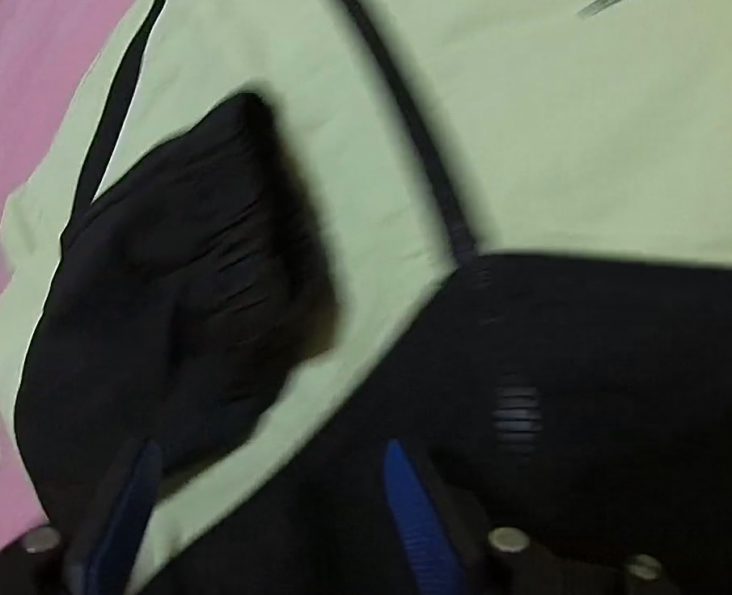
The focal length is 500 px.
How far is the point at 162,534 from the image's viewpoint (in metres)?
0.20

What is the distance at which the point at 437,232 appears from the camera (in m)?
0.15

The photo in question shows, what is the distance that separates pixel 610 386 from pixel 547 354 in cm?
2.0

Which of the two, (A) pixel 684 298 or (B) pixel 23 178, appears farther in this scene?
(B) pixel 23 178

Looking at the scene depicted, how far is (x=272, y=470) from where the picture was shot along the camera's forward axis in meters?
0.17

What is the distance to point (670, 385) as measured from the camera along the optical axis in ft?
0.36

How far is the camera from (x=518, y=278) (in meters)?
0.14

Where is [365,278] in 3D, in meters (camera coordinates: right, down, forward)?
(0.000, -0.006, 0.162)

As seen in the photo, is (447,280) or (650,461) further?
(447,280)

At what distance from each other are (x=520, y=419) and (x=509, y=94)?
9.6 cm

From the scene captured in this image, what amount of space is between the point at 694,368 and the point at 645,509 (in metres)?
0.04

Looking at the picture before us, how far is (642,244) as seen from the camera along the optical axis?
0.12 metres

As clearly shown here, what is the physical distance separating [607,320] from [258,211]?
118 mm

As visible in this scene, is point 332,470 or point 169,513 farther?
point 169,513

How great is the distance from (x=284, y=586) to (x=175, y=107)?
23.0 cm

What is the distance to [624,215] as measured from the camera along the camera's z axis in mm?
121

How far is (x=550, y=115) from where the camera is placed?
0.441ft

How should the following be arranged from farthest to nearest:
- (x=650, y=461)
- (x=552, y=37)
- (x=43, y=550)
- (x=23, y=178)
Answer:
(x=23, y=178) → (x=552, y=37) → (x=650, y=461) → (x=43, y=550)

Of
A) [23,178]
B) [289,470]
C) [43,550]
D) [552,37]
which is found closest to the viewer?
[43,550]

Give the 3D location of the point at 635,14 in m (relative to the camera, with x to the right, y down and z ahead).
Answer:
(0.088, -0.086, 0.119)

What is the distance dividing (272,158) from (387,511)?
0.13 meters

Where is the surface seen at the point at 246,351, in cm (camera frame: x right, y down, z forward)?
(-4.2, 1.9, 17.2)

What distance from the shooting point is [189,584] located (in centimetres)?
19.1
